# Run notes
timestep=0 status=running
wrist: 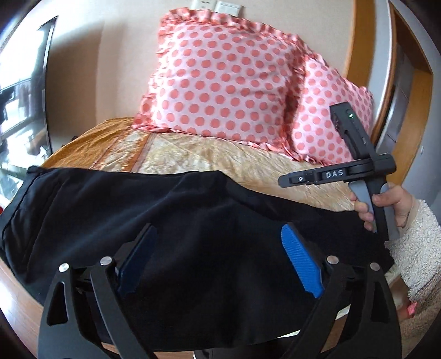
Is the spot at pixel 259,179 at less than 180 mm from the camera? no
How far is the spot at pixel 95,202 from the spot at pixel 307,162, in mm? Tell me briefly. approx 569 mm
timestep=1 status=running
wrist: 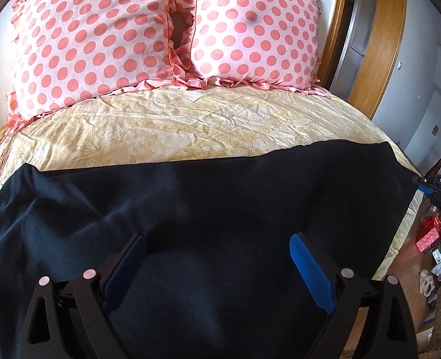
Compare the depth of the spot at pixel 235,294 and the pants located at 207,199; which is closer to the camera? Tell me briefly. The spot at pixel 235,294, I think.
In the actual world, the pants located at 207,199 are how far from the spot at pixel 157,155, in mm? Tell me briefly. Just about 98 mm.
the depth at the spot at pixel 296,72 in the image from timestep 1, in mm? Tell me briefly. 418 mm, roughly.
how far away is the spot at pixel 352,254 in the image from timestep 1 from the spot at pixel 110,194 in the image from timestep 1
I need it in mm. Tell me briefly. I get 219 mm.
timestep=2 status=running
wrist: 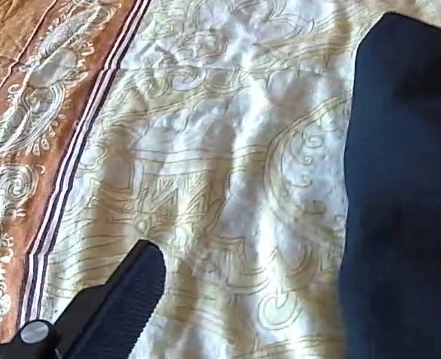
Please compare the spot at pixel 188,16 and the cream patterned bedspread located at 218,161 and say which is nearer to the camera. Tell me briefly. It's the cream patterned bedspread located at 218,161.
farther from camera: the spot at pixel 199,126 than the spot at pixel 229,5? no
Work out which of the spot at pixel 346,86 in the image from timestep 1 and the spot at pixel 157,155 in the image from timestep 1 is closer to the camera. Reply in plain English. The spot at pixel 157,155 in the image from timestep 1, it seems.
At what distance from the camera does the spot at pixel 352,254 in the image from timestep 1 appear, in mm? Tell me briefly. 126 mm from the camera.
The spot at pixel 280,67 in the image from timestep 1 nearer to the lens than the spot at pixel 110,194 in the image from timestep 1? no
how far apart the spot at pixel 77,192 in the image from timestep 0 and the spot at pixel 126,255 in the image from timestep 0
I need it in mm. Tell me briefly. Somewhere around 171 mm.
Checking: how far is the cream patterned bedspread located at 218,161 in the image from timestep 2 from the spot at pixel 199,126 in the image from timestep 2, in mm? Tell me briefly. The distance is about 26 mm.
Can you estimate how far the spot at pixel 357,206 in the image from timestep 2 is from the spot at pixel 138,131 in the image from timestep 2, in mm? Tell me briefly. ~132 mm
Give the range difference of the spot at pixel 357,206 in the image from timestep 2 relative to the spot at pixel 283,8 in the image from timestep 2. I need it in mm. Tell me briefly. Looks like -116 mm.
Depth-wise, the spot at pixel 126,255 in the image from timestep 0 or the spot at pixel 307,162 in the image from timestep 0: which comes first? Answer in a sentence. The spot at pixel 126,255 in the image from timestep 0 sits closer.
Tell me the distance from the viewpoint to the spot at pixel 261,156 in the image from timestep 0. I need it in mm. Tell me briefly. 461 mm, roughly.
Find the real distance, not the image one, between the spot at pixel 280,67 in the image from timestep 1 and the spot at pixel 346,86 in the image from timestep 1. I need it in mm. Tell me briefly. It's about 1409 mm.
